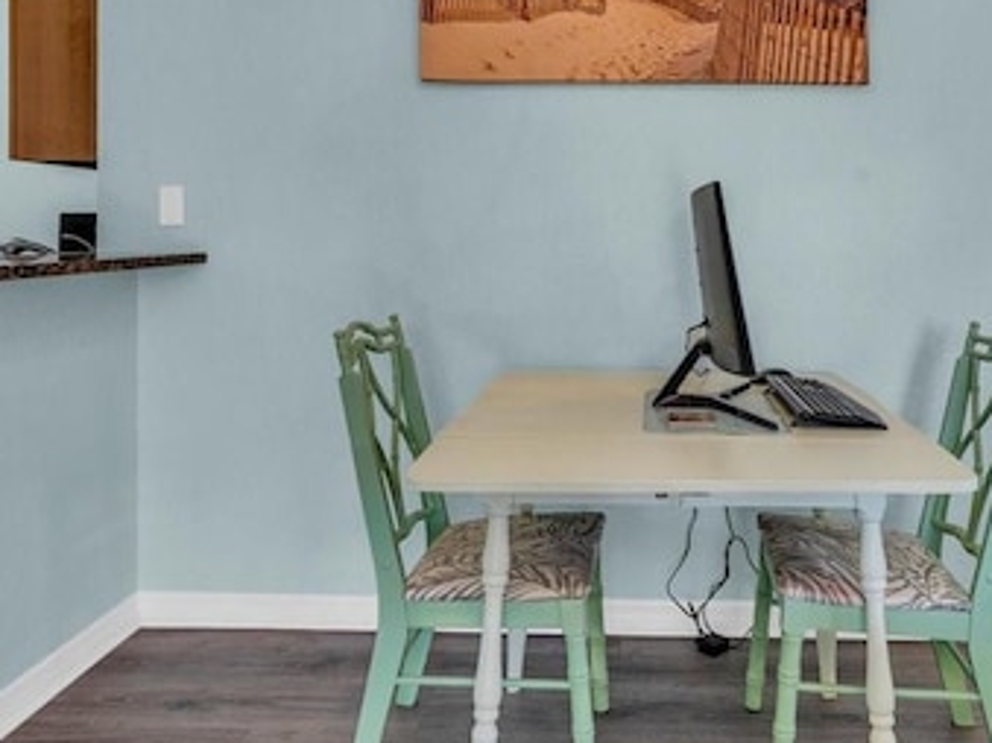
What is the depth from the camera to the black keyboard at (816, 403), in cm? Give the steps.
Edge pixels: (766, 391), (886, 423)
True size across the view ≈ 24.8 cm
Size in the image = √((886 - 766)² + (423 - 391)²) = 124 px
Focal length ≈ 920 px
Distance from the camera = focal length · true size / size in the image = 920 · 24.8 / 124 = 184.0 cm
